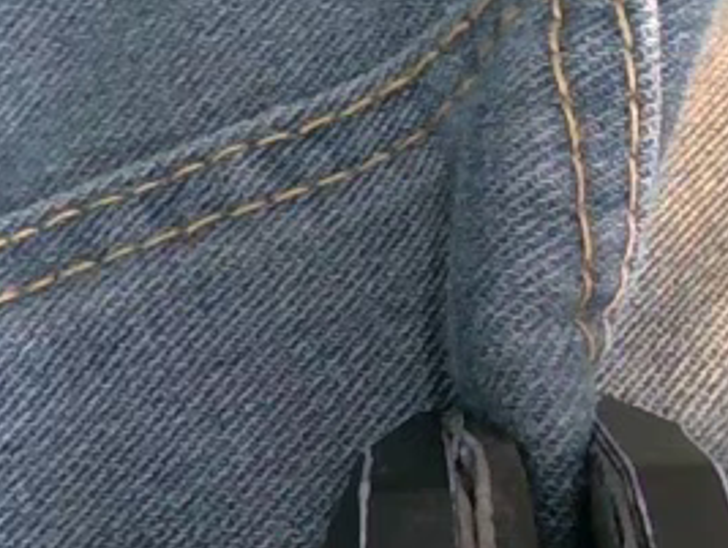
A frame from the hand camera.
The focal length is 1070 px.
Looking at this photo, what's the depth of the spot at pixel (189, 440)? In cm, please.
9.7 cm

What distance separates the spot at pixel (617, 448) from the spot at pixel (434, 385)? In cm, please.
2.2 cm

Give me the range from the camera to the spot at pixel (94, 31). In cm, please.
11.3 cm

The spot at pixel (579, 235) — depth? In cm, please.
8.8 cm

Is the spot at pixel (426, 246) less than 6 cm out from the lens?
No

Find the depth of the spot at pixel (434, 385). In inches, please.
3.8 in

